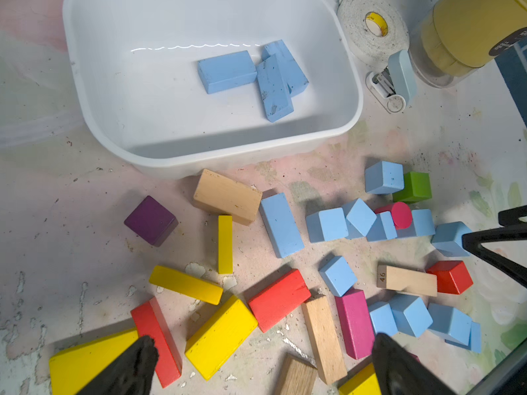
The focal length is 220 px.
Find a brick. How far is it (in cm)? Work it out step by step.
Pixel: (279, 225)
Edges: (267, 230), (294, 220)
Apparent span = sqrt((294 - 267)^2 + (230 - 220)^2) = 29 px
True span: about 3.1 cm
Distance from the camera = focal length * true span / apparent span = 220 * 3.1 / 29 = 23.5 cm
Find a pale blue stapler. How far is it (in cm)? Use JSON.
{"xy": [395, 81], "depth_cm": 29.1}
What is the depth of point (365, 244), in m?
0.27
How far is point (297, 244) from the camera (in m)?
0.23
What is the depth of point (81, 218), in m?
0.20
